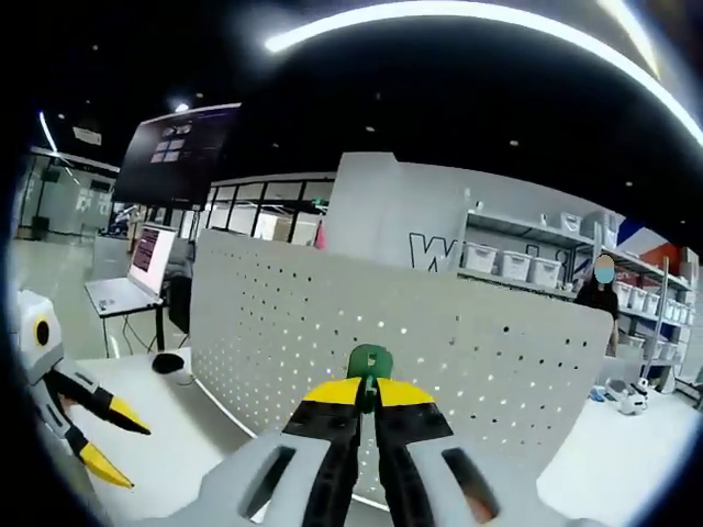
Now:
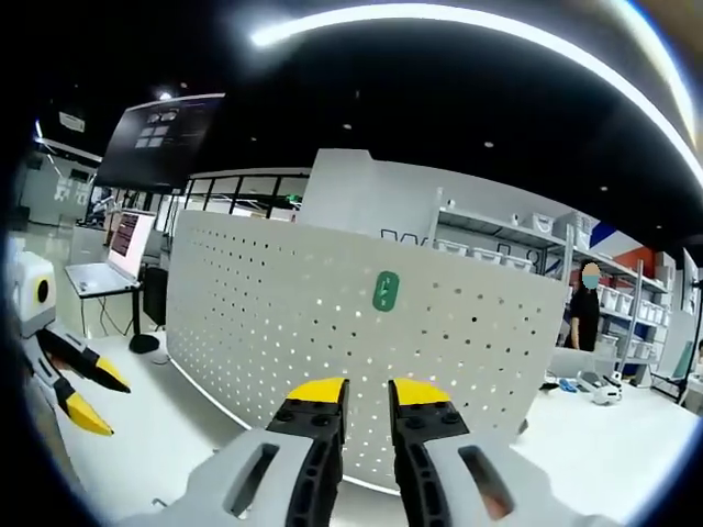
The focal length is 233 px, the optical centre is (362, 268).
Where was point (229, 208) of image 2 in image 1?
[254, 214]
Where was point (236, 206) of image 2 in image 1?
[262, 212]
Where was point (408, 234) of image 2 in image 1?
[436, 237]
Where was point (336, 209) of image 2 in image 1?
[363, 213]
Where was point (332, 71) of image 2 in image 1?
[349, 74]
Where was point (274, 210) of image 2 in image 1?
[300, 214]
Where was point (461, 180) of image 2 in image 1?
[488, 180]
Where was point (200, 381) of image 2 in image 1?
[226, 399]
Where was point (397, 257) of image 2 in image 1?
[441, 292]
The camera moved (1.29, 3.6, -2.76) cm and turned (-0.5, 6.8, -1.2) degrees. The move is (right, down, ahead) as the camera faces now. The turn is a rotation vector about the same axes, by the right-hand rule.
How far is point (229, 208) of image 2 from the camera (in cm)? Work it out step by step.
Match in image 1: (254, 214)
Lens distortion: too large to triangulate
Estimated depth: about 430.7 cm
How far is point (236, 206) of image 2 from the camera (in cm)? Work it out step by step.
Match in image 1: (262, 212)
Lens distortion: too large to triangulate
Estimated depth: about 424.6 cm
